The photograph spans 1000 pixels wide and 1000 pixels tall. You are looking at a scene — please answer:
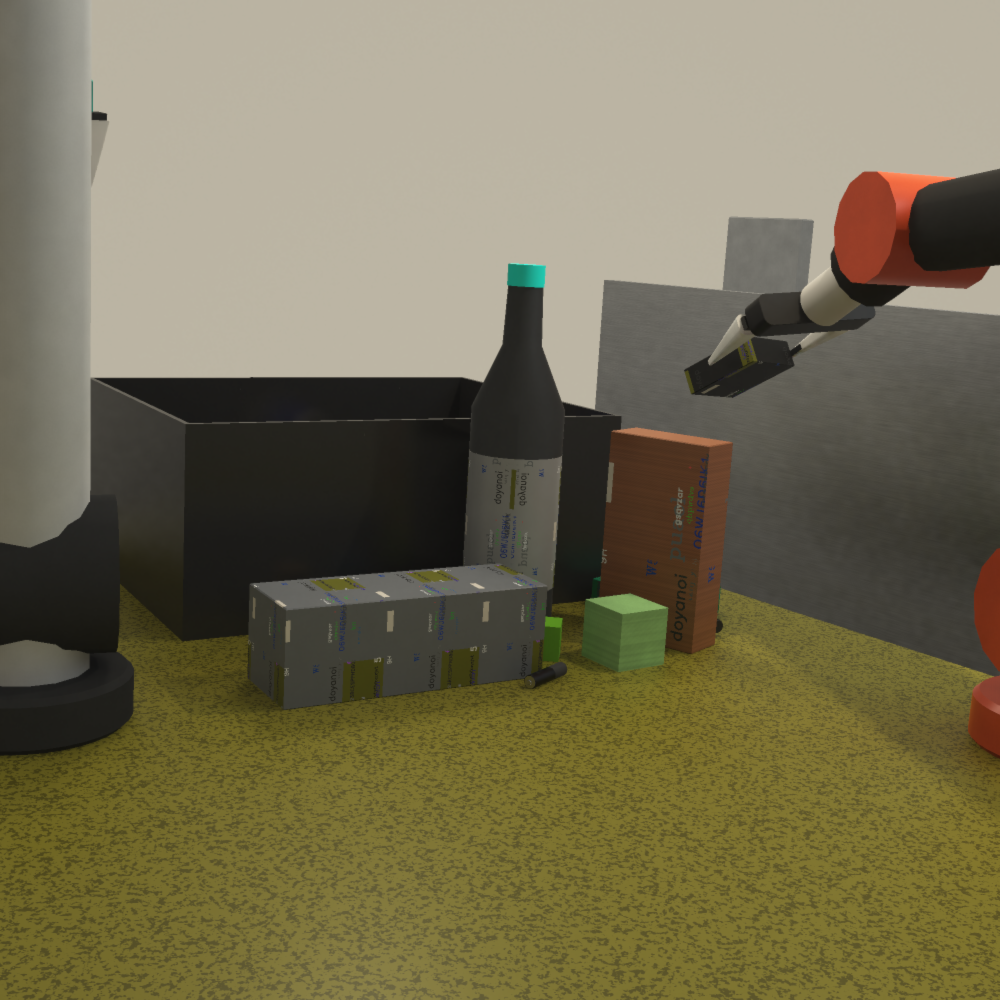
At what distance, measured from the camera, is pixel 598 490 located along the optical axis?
122.8 cm

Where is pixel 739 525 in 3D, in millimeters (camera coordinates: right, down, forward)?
(288, 31, 1638)

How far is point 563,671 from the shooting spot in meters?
1.019

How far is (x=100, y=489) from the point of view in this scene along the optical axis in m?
1.256

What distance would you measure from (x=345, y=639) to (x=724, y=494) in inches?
13.65

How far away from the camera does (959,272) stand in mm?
1106

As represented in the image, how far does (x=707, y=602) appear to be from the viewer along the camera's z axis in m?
1.106

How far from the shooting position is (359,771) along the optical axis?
32.43 inches

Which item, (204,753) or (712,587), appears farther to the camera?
(712,587)

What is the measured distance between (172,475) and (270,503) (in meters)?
0.078

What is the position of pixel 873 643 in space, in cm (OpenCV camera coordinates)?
(31.8, 12.2, 116.2)

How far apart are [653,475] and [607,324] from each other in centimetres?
73.0

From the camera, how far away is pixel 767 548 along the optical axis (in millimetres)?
1606

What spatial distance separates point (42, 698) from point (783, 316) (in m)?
0.724

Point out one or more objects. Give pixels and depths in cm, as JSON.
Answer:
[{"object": "block", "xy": [624, 632], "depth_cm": 103.9}, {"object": "battery", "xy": [545, 675], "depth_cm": 100.0}]

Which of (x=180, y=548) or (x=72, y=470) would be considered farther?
(x=180, y=548)

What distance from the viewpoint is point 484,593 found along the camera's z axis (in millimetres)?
982

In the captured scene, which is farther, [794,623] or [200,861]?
[794,623]
